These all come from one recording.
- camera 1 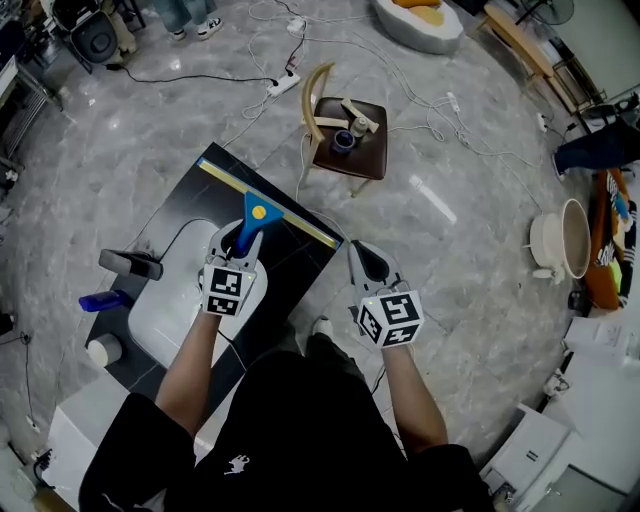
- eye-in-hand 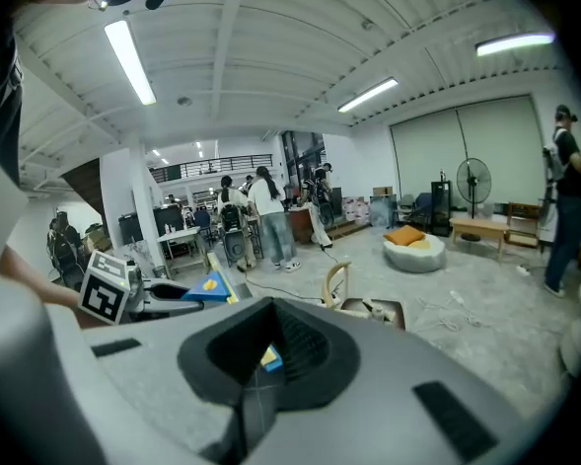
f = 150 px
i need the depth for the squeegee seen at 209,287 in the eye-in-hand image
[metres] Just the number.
0.25
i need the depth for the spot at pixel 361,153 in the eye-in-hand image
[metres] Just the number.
3.91
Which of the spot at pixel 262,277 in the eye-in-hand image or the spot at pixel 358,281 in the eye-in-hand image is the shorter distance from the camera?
spot at pixel 358,281 in the eye-in-hand image
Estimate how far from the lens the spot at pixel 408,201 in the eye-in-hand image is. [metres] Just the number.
3.20
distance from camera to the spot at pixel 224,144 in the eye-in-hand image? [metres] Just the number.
4.14
